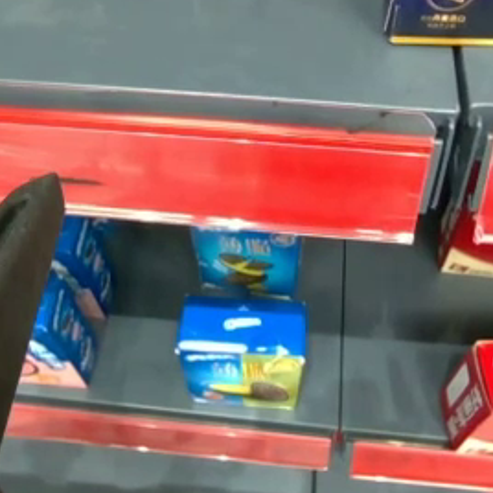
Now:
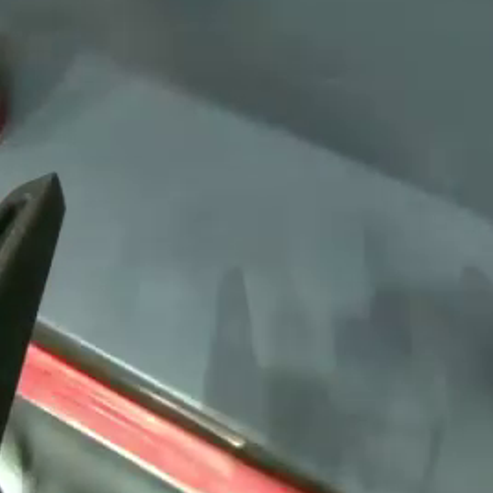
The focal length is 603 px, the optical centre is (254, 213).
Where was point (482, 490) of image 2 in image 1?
[307, 44]
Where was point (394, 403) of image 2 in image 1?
[197, 15]
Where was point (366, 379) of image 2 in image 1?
[163, 7]
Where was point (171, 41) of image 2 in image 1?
out of view
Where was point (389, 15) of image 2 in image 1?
out of view
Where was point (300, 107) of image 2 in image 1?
out of view
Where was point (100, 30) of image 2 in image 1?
out of view
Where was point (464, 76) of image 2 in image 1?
out of view
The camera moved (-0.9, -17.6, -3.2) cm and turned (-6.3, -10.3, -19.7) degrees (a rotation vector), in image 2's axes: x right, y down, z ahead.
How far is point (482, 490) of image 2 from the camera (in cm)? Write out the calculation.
Same point in image 1: (307, 44)
Lens distortion: small
With the camera's turn undone = (307, 44) rotated by (6.3, 10.3, 19.7) degrees = (492, 12)
Parallax in y = 12 - 490 = -478 px
Pixels from centre = 12 - 213 = -201 px
Depth = (focal length * move down - pixels from centre * move ahead) / parallax = (603 * (-17.6) - (-201) * (-3.2)) / (-478) = (-10612.8 - 643.2) / (-478) = -11256 / (-478) = 23.5 cm
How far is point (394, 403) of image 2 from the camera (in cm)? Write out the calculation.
Same point in image 1: (197, 15)
Lens distortion: small
With the camera's turn undone = (197, 15) rotated by (6.3, 10.3, 19.7) degrees = (389, -52)
Parallax in y = -52 - 403 = -455 px
Pixels from centre = -52 - 213 = -265 px
Depth = (focal length * move down - pixels from centre * move ahead) / parallax = (603 * (-17.6) - (-265) * (-3.2)) / (-455) = (-10612.8 - 848) / (-455) = -11460.8 / (-455) = 25.2 cm
